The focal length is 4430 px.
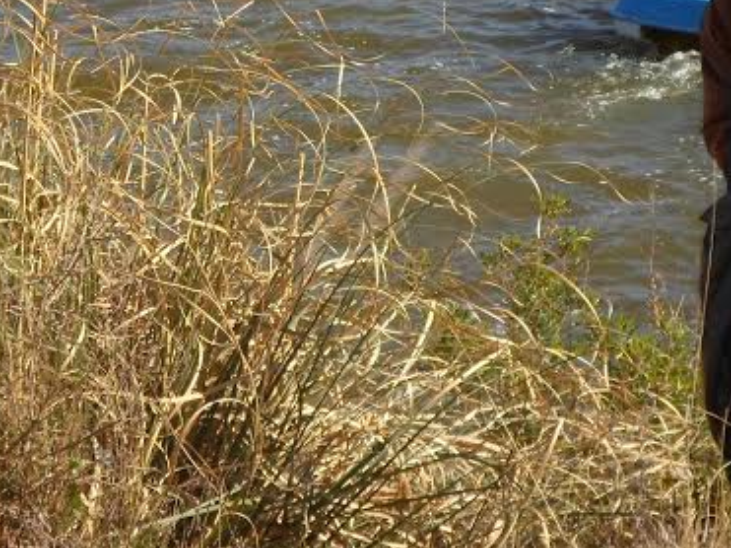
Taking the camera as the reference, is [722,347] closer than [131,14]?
Yes

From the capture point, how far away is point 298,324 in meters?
9.77

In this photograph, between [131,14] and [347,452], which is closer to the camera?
[347,452]

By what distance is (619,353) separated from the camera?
11119mm

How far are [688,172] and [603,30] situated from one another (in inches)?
141

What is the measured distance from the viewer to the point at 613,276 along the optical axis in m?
18.4

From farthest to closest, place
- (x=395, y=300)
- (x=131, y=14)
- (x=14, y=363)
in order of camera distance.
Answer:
1. (x=131, y=14)
2. (x=395, y=300)
3. (x=14, y=363)

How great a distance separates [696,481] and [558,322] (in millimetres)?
1679

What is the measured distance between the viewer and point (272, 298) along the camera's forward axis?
31.8 feet

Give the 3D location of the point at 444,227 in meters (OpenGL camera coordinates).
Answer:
(0.31, 0.18, -17.22)

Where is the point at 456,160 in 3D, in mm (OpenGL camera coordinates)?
(378, 472, -18460)

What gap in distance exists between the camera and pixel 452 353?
1081 centimetres

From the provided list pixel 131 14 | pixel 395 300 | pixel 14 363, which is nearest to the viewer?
pixel 14 363

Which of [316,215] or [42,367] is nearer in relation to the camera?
[42,367]

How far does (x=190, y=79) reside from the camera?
36.1 ft

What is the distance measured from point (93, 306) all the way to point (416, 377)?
1.25 m

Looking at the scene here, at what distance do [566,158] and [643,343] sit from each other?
10.3 metres

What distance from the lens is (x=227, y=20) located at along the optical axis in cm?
1015

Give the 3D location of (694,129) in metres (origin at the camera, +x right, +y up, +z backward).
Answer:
(1.69, 0.74, -22.72)

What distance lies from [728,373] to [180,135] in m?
1.95

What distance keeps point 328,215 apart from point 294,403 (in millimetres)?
532

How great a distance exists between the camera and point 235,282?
974 centimetres

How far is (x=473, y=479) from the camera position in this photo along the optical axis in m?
9.96
